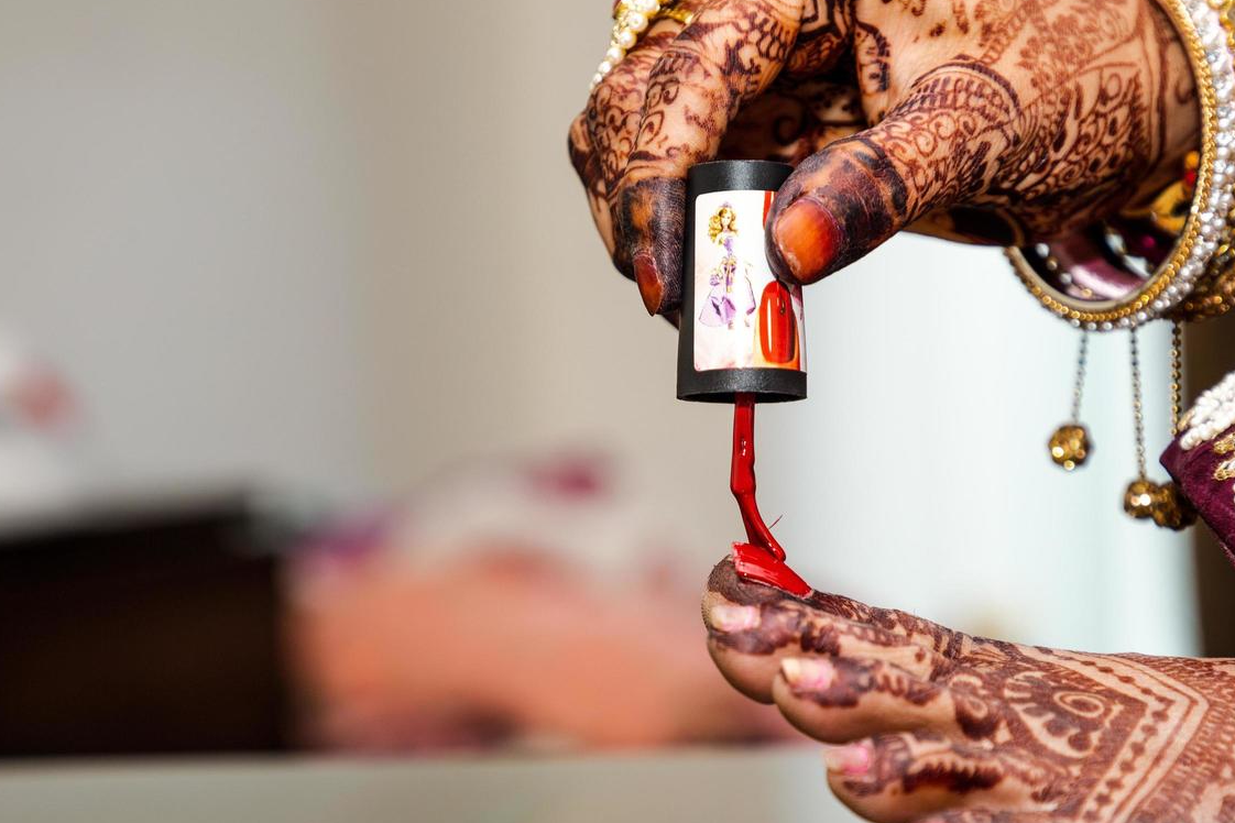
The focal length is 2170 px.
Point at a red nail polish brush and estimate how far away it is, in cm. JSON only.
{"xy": [739, 330], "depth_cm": 36.7}
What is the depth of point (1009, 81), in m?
0.416
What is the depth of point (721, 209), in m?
0.373
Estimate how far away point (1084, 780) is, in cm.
34.1
